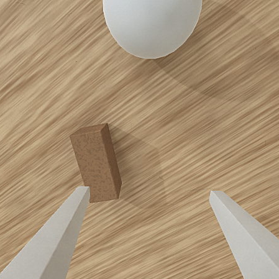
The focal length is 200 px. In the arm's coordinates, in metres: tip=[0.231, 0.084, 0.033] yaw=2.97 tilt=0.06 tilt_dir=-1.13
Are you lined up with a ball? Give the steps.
Ball: pixel (151, 25)
Going straight down, the gripper lands at: (146, 142)
Offset right in the image: about -0.005 m (measured parallel to the ground, though from here the point appears right of the landing spot)
Offset up in the image: about 0.091 m
Image right, in the arm's axes = (cos(yaw), sin(yaw)) = (cos(2.97), sin(2.97)) = (-0.985, 0.171)
Image up, in the arm's axes = (-sin(yaw), cos(yaw)) = (-0.171, -0.985)
Move = offset right * image right + offset up * image up = -0.005 * (-0.985, 0.171) + 0.091 * (-0.171, -0.985) = (-0.011, -0.090) m
Target = tip + move = (0.231, 0.084) + (-0.011, -0.090) = (0.220, -0.006) m
Length of the move = sqrt((-0.011)^2 + (-0.090)^2) = 0.091 m
Lined up (within 0.02 m)? 0.091 >= 0.02, so no
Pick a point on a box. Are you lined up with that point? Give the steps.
Box: pixel (97, 162)
Going straight down, the gripper lands at: (146, 142)
Offset right in the image: about -0.044 m
Offset up in the image: about -0.010 m
Image right, in the arm's axes = (cos(yaw), sin(yaw)) = (cos(2.97), sin(2.97)) = (-0.985, 0.171)
Image up, in the arm's axes = (-sin(yaw), cos(yaw)) = (-0.171, -0.985)
Move = offset right * image right + offset up * image up = -0.044 * (-0.985, 0.171) + (-0.010) * (-0.171, -0.985) = (0.045, 0.002) m
Target = tip + move = (0.231, 0.084) + (0.045, 0.002) = (0.276, 0.086) m
Length of the move = sqrt(0.045^2 + 0.002^2) = 0.045 m
Lined up (within 0.02 m)? 0.045 >= 0.02, so no
